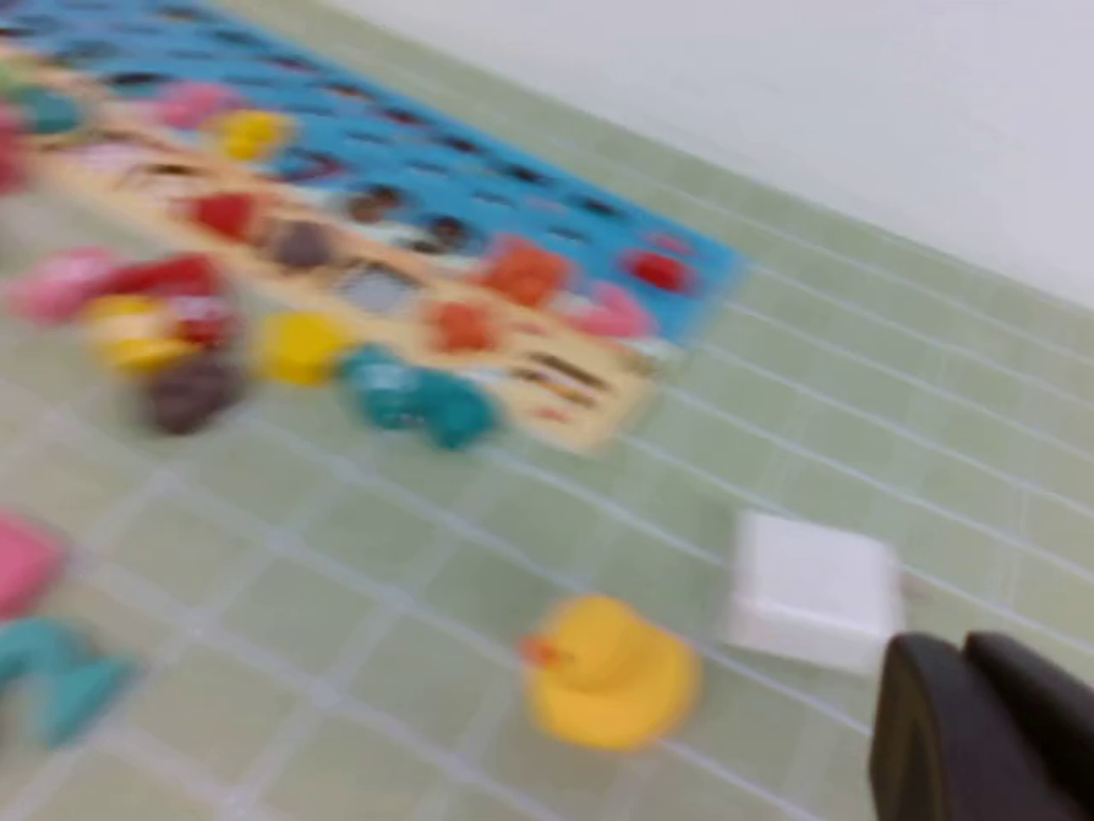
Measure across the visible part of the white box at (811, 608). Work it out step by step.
Real span ≈ 4.6 cm
Endpoints: (799, 660), (832, 529)
Span in pixels = sqrt((832 - 799)^2 + (660 - 529)^2) = 135 px
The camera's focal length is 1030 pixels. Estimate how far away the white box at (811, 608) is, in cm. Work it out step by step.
Depth = focal length * real span / span in pixels = 1030 * 4.6 / 135 = 35.1 cm
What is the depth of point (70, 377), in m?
0.372
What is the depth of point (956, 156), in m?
0.518
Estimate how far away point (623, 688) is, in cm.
30.7
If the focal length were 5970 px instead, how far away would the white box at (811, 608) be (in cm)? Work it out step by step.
Depth = focal length * real span / span in pixels = 5970 * 4.6 / 135 = 203.4 cm
